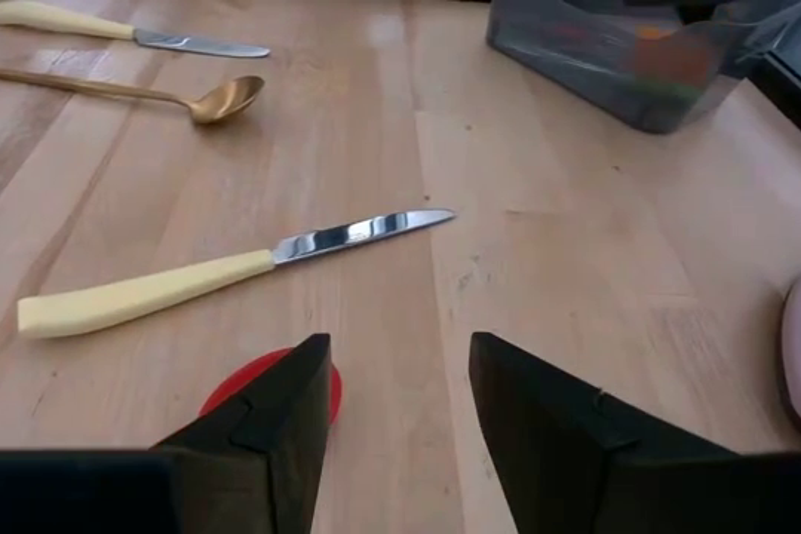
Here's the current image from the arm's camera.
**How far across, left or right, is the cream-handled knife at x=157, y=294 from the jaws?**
3.9 in to the left

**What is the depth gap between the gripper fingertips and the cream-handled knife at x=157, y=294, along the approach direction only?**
3.9 in

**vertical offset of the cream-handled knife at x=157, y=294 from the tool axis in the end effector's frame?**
1.1 in down

